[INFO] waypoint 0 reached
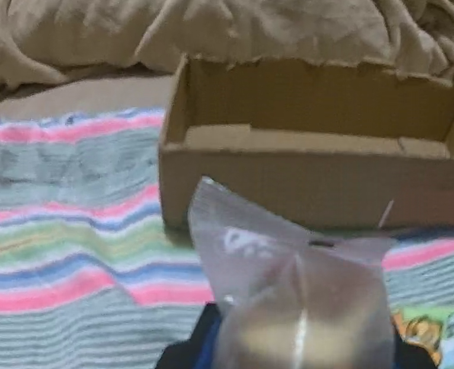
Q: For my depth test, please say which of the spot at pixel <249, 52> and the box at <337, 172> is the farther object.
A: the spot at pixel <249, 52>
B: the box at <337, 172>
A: A: the spot at pixel <249, 52>
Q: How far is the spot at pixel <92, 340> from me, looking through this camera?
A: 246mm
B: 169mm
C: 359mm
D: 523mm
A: B: 169mm
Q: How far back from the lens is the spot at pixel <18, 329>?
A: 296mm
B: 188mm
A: B: 188mm
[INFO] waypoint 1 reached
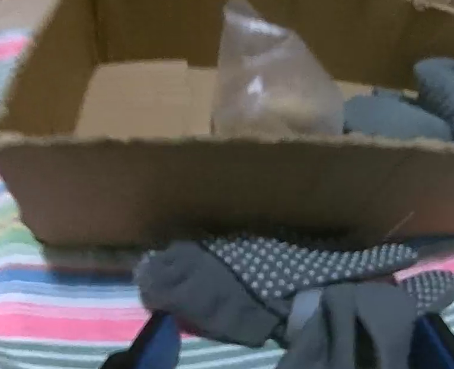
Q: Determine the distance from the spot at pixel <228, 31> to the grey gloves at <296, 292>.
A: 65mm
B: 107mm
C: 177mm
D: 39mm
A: B: 107mm
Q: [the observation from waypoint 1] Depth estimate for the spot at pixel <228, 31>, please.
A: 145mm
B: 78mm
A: A: 145mm
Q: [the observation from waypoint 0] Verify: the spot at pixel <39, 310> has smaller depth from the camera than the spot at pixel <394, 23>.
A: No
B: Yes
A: B: Yes
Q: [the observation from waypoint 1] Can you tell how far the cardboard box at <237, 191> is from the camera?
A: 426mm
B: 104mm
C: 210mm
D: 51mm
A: B: 104mm
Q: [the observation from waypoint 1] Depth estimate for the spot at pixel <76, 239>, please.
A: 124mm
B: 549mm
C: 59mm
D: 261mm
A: A: 124mm
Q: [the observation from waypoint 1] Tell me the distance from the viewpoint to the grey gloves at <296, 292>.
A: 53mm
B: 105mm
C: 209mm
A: B: 105mm
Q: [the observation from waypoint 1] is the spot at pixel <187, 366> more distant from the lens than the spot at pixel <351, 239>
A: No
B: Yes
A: A: No
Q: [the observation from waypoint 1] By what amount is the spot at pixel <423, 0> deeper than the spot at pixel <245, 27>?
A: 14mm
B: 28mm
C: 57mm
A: B: 28mm
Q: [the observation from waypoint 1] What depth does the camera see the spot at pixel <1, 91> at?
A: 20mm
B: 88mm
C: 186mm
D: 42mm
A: C: 186mm
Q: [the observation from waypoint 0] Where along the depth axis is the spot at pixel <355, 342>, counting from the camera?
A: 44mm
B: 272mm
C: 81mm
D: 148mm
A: C: 81mm
